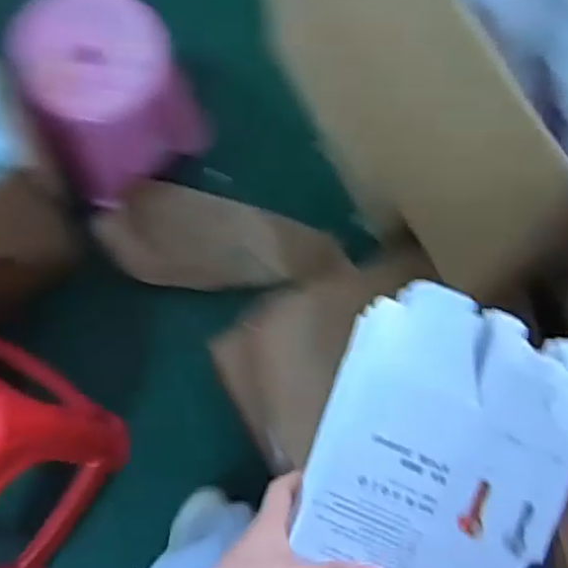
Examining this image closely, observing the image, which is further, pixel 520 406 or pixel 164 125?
pixel 164 125

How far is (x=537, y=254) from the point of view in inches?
27.25

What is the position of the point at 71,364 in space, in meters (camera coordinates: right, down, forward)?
(-0.384, 0.146, 1.210)

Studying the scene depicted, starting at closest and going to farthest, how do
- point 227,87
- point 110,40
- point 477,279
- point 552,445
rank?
point 552,445
point 477,279
point 110,40
point 227,87

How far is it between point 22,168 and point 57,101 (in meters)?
0.120

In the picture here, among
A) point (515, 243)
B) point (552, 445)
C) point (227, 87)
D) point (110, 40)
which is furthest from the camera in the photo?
point (227, 87)

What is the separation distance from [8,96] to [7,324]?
36.2 cm

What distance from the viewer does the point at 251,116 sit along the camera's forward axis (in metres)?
1.282

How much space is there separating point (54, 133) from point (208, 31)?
32.0 centimetres

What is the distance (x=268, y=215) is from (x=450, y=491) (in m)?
0.984

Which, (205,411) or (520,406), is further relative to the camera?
(205,411)

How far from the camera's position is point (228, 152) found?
4.361 ft

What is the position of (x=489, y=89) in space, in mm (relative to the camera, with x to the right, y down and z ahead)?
(186, -171, 661)

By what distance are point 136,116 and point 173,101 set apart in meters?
0.073

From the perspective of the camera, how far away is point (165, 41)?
4.057 ft

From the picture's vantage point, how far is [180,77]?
4.207 ft

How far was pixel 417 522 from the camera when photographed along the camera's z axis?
36.3cm

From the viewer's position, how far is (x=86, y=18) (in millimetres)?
1147

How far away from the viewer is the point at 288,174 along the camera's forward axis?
128.6cm

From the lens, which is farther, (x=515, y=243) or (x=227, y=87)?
(x=227, y=87)

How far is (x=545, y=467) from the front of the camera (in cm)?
38.2

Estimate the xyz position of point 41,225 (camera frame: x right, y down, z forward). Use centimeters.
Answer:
(-40.2, -9.2, 115.1)

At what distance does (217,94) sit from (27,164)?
1.213 feet
